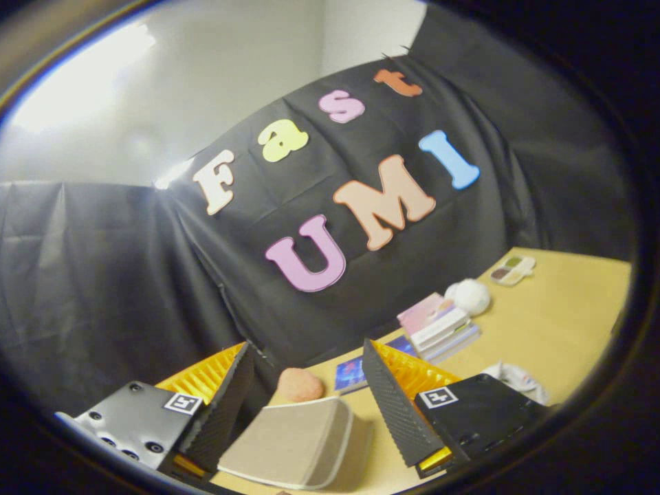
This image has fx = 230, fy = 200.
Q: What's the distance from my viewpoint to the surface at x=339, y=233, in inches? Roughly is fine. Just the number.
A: 36
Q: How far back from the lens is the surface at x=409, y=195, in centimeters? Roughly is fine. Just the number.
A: 89
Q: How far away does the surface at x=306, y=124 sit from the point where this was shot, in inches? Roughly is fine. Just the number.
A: 37
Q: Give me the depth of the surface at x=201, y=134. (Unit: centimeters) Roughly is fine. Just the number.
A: 97
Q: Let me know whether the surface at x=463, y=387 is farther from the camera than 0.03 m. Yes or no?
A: Yes
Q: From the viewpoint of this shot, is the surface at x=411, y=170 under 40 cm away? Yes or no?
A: No
